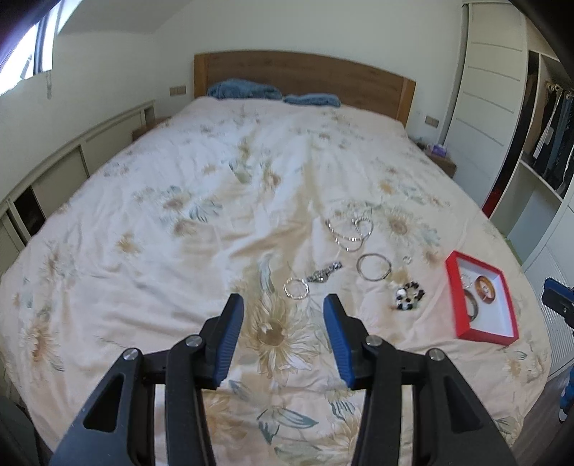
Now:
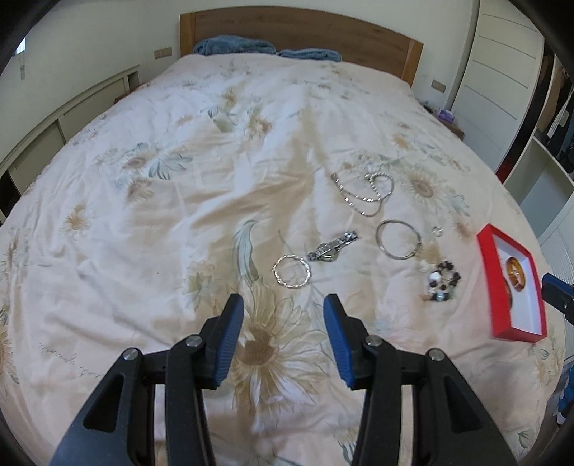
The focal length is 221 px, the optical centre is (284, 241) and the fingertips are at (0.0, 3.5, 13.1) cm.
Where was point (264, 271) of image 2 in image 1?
[278, 287]
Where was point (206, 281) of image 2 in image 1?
[241, 291]
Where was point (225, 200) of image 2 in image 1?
[250, 240]
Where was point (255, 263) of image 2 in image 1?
[272, 282]
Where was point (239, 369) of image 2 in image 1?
[262, 347]
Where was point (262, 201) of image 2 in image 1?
[276, 241]
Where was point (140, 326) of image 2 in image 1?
[196, 319]
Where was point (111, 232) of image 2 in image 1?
[165, 257]
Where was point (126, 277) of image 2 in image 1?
[181, 288]
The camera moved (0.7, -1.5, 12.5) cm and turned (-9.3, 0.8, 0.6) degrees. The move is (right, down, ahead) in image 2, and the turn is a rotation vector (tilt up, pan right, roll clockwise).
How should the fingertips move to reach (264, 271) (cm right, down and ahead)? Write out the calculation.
Same point in image 1: (278, 287)
Lens distortion: small
Without the rotation = (278, 287) rotated by (9.3, -0.8, -0.6) degrees = (275, 251)
Shift in y = 251 - 271 = -20 px
Pixels from centre = 251 - 241 = 10 px
Depth = (focal length · move down - pixels from centre · move ahead) / shift = (221 · (-1.5) - 10 · 12.5) / (-20) = (-331.5 - 125) / (-20) = -456.5 / (-20) = 22.8 cm
Right of the camera = (x - centre x) · depth / focal length = (264 - 284) · 22.8 / 221 = -2.1 cm
Down from the camera = (y - centre y) · depth / focal length = (271 - 241) · 22.8 / 221 = 3.1 cm
From the fingertips = (right, down, depth) - fingertips = (-2.1, 3.1, 22.8) - (0.0, 3.5, 13.1) = (-2.1, -0.4, 9.7) cm
Between the fingers? no
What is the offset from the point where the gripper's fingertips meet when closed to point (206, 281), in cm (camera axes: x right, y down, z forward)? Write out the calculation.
Same point in image 1: (241, 291)
Lens distortion: too large to triangulate
Depth by eye ≈ 19.3 cm
Right of the camera ≈ -7.2 cm
Down from the camera ≈ 3.7 cm
From the fingertips = (right, down, depth) - fingertips = (-7.2, 3.7, 19.3) - (0.0, 3.5, 13.1) = (-7.2, 0.2, 6.2) cm
Between the fingers? no
